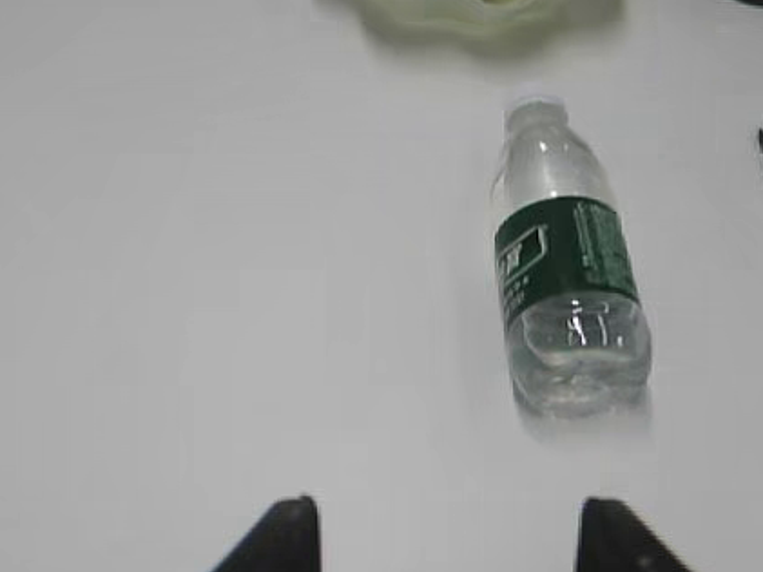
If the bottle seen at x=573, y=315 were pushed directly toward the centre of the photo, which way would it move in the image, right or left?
left

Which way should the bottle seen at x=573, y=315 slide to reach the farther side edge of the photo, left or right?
left

